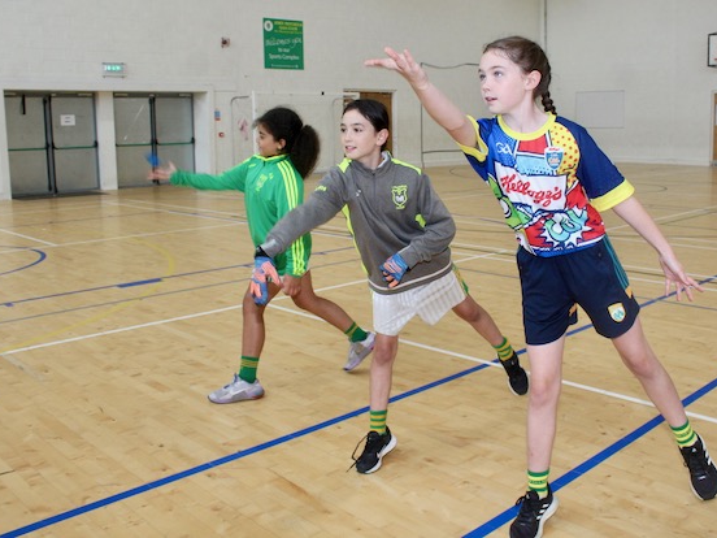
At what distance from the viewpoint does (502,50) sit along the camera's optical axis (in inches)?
103

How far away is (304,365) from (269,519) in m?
2.00

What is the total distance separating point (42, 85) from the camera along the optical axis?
1660 centimetres

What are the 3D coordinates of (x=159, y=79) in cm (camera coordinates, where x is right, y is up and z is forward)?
(-472, 447, 1842)

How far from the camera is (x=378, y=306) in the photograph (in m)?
3.44

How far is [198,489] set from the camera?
322 centimetres

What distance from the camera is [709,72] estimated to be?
75.3 feet

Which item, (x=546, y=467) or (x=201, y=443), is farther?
(x=201, y=443)

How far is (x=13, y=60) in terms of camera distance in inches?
635

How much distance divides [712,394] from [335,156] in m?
18.4

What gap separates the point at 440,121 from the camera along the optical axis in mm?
2647

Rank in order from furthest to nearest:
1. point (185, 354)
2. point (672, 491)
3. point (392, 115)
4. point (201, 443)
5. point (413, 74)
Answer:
point (392, 115)
point (185, 354)
point (201, 443)
point (672, 491)
point (413, 74)

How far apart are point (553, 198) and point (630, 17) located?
80.2 feet

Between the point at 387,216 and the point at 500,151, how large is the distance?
799 millimetres

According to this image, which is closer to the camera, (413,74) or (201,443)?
(413,74)

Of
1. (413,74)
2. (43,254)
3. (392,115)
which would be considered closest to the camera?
(413,74)

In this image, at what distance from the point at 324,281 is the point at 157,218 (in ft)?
20.1

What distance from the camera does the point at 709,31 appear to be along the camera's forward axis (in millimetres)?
22722

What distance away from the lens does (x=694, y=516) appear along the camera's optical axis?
2.91 m

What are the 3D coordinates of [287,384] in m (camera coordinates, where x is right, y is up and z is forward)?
(-0.42, -0.68, 4.59)

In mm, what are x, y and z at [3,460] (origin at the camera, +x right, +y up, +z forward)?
(-1610, -868, 3526)

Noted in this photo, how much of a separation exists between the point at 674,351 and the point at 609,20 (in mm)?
22580

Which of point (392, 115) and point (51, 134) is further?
point (392, 115)
